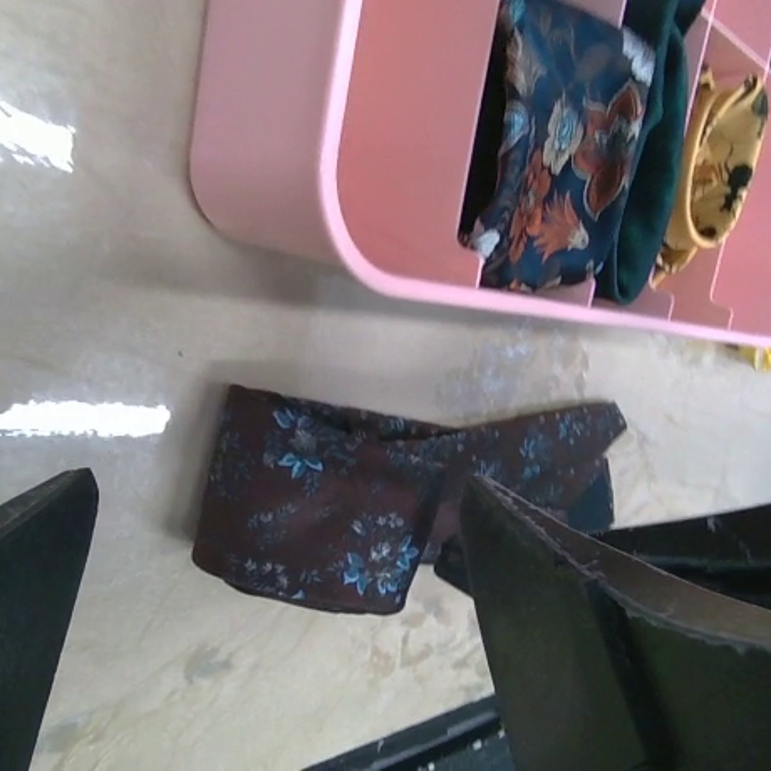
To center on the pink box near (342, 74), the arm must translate right.
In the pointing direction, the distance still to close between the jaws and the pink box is 5.3 cm.
